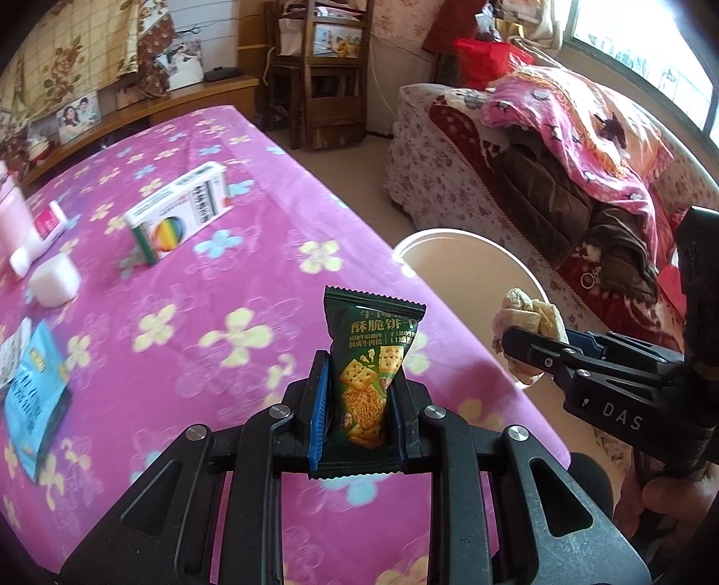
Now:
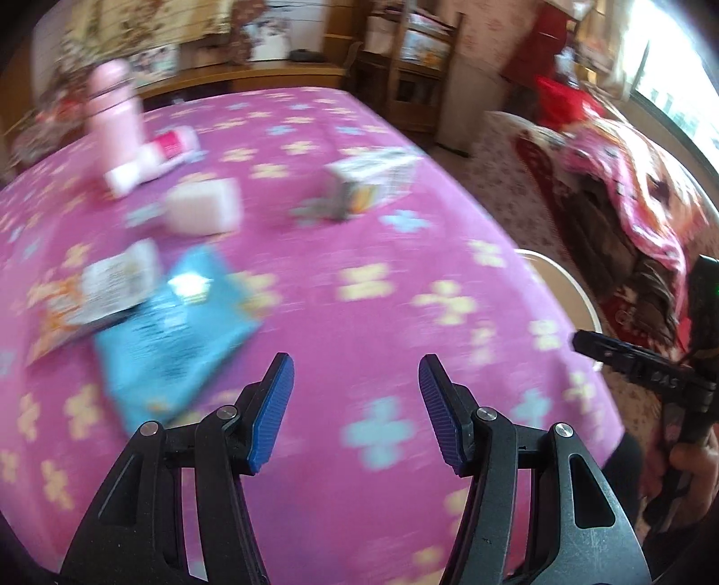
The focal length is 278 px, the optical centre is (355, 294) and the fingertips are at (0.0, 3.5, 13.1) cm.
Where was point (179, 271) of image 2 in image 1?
[29, 346]
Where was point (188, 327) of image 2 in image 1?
[36, 392]
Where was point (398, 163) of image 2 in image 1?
[191, 185]
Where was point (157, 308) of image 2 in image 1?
[22, 376]
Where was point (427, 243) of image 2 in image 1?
[230, 266]
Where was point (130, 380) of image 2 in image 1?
[15, 432]
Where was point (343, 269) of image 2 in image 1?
[142, 317]
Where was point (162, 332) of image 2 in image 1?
[26, 396]
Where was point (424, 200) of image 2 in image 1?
[250, 210]
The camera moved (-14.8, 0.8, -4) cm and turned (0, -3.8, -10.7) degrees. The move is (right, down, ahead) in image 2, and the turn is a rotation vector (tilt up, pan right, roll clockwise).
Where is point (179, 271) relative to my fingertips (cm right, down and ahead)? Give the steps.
Match in image 1: (29, 346)
Lens distortion: too large to triangulate
Depth ~ 15.6 cm
Right of the camera ~ -11.6 cm
Down from the camera ~ -1.5 cm
Offset = (right, down, depth) - fingertips = (-11.6, -1.5, 15.6) - (0.0, 3.5, 13.1) = (-11.6, -5.0, 2.5) cm
Would the fingertips close on that exact spot? no
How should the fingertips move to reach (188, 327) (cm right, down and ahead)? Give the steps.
Match in image 1: (36, 392)
Lens distortion: too large to triangulate
Depth ~ 14.7 cm
Right of the camera ~ -10.3 cm
Down from the camera ~ 2.0 cm
Offset = (right, down, depth) - fingertips = (-10.3, 2.0, 14.7) - (0.0, 3.5, 13.1) = (-10.3, -1.5, 1.6) cm
Would the fingertips close on that exact spot? no
